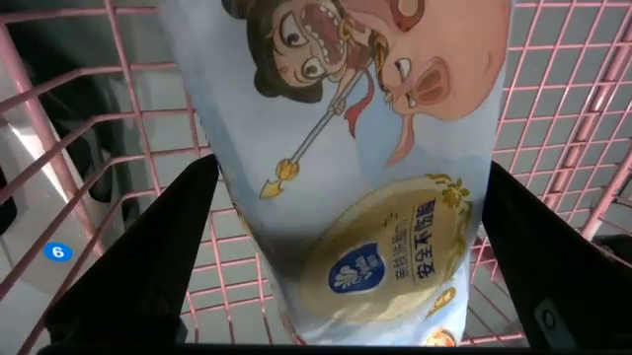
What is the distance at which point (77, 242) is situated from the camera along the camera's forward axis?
0.64 meters

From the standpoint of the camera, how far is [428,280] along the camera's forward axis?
0.355 feet

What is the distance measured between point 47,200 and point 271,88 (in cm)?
66.9

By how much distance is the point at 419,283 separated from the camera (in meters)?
0.11

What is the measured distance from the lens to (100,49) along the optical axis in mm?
632

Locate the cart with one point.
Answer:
[35, 94]

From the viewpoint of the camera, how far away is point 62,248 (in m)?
0.64

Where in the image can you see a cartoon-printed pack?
(380, 266)

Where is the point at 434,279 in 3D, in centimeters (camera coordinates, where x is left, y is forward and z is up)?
(-4.0, 11.0, -3.5)

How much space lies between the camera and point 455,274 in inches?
4.55

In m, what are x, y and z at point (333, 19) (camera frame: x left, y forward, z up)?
(-0.003, 0.065, 0.032)

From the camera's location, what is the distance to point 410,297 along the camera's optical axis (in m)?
0.11

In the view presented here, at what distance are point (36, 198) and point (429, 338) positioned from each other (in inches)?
26.40

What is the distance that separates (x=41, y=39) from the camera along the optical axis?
0.60m
